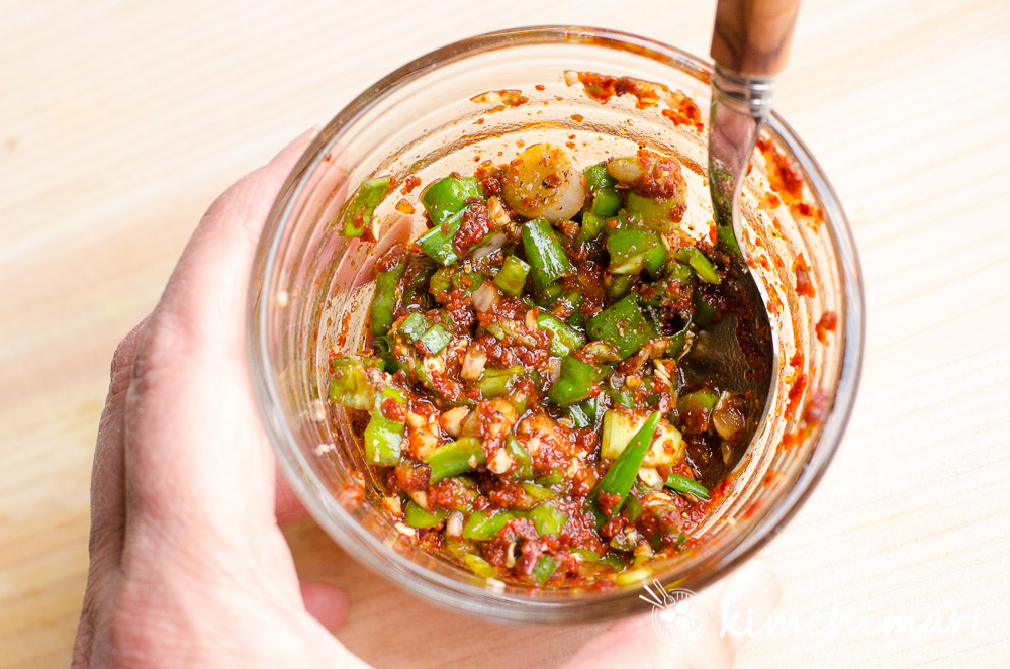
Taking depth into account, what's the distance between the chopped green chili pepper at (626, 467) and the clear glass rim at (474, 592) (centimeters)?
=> Approximately 3.6cm.
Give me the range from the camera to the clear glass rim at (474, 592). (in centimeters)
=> About 17.3cm from the camera.
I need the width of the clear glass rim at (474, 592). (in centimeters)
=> roughly 10.1cm
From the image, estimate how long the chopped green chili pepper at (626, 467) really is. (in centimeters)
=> Best guess, 2.2cm.
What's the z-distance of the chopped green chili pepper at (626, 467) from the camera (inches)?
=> The camera is 7.5in from the chopped green chili pepper at (626, 467).
